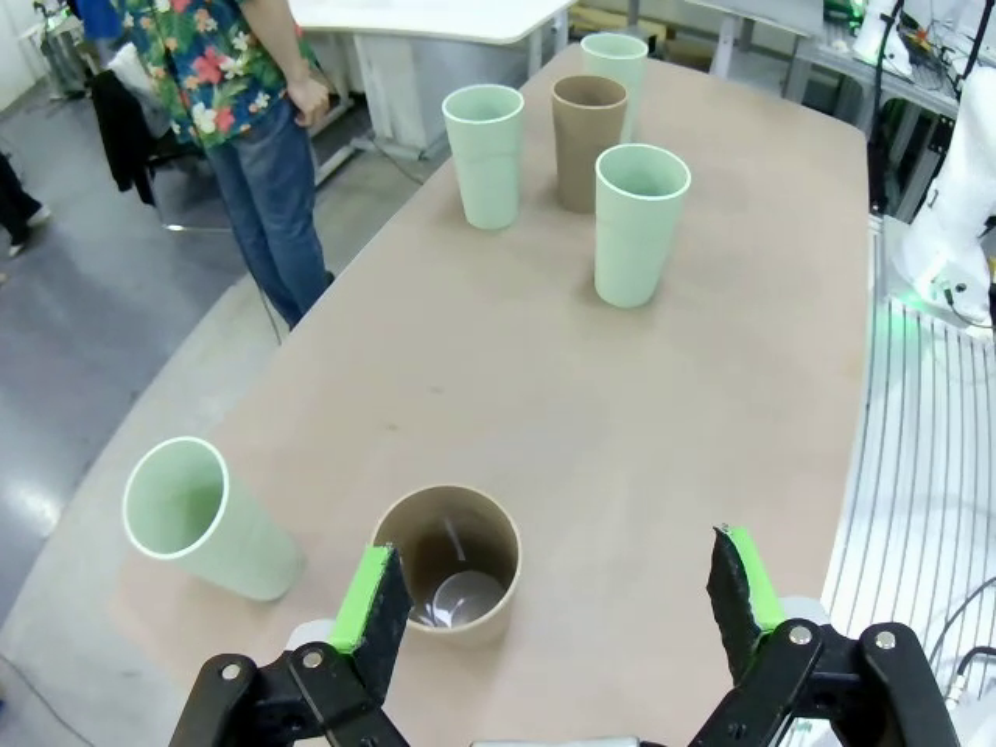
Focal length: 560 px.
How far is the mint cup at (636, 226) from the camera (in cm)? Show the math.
Real size ≈ 7.4 cm
Edges: (597, 225), (675, 227)
Size in the image = sqrt((675 - 597)^2 + (227 - 225)^2) = 78 px
Distance from the camera = focal length * real size / size in the image = 560 * 7.4 / 78 = 53.1 cm
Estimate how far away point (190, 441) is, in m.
0.344
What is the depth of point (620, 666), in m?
0.401
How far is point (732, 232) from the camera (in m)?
0.665
